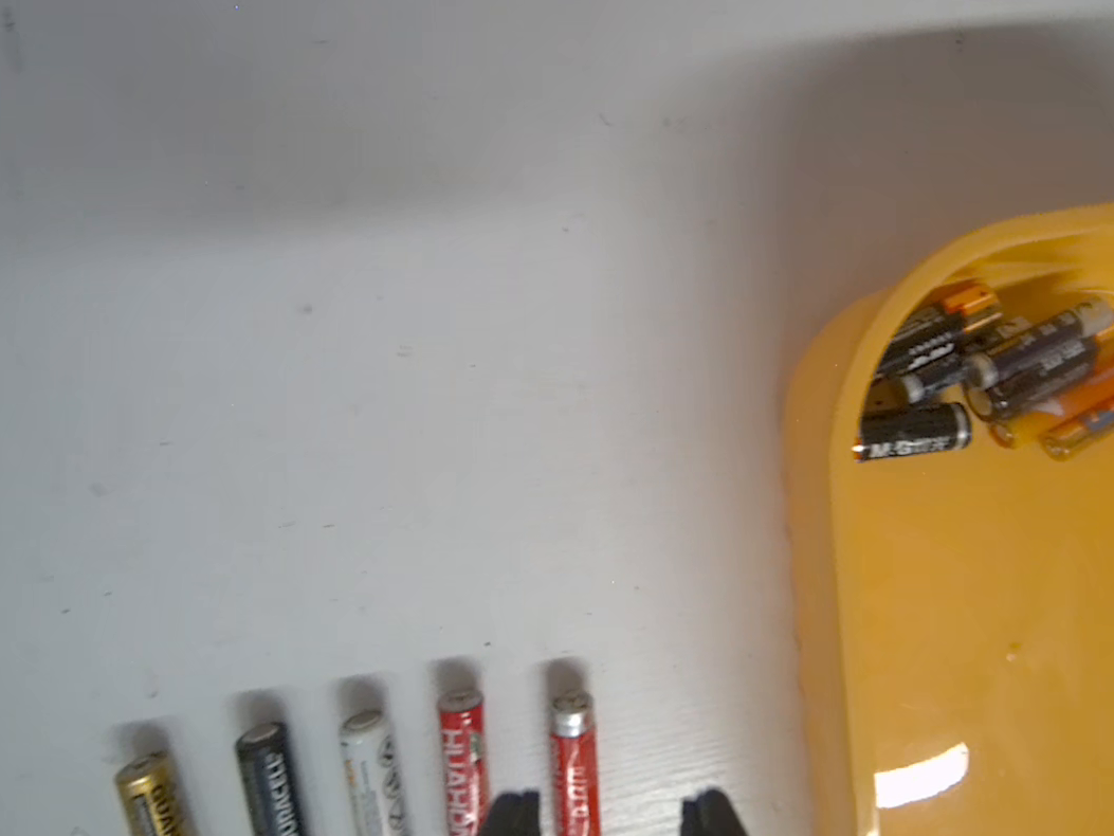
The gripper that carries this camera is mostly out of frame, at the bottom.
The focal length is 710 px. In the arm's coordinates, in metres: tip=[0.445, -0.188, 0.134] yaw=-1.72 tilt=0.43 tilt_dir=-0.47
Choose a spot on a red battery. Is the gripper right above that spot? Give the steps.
Red battery: at (573, 784)
Going straight down, the gripper lands at: (561, 573)
Error right in the image ≈ 0.002 m
Error up in the image ≈ -0.054 m
Image right, in the arm's axes = (cos(yaw), sin(yaw)) = (cos(-1.72), sin(-1.72)) = (-0.149, -0.989)
Image up, in the arm's axes = (-sin(yaw), cos(yaw)) = (0.989, -0.149)
Move = error right * image right + error up * image up = 0.002 * (-0.149, -0.989) + (-0.054) * (0.989, -0.149) = (-0.054, 0.006) m
New position = tip + move = (0.445, -0.188) + (-0.054, 0.006) = (0.391, -0.182) m
Length of the move = sqrt((-0.054)^2 + 0.006^2) = 0.054 m
Lined up (within 0.02 m)? 0.054 >= 0.02, so no
